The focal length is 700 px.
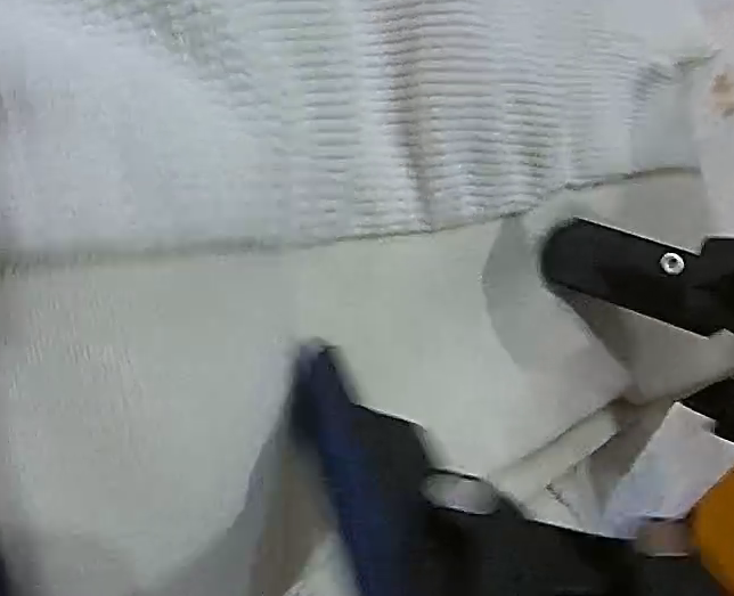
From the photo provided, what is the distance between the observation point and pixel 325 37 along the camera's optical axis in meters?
0.145

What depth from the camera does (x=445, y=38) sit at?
166 millimetres

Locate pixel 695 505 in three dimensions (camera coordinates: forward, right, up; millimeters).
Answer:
(509, 276, -172)

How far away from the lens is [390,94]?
0.529 ft

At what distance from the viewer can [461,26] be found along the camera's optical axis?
16.8 centimetres

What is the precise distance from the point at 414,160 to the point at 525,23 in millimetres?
56

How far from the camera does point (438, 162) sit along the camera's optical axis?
0.173m

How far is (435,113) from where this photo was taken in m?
0.169

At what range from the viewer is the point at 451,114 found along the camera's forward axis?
172mm

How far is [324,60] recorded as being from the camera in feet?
0.480

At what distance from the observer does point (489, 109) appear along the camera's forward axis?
0.585 ft

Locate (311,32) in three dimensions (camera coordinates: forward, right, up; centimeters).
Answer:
(14.2, -1.0, 5.6)

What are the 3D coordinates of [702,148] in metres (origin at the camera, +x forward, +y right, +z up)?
(0.470, 0.256, 0.096)
